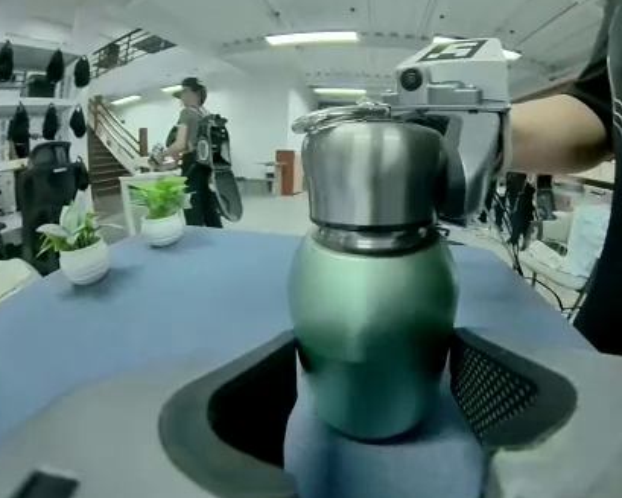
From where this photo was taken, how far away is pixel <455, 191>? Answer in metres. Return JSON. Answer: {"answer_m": 0.08}
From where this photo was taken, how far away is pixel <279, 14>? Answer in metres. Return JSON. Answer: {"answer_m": 2.27}
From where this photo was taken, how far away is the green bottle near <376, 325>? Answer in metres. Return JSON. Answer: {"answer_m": 0.09}
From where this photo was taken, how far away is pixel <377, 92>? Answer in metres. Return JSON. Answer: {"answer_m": 4.24}
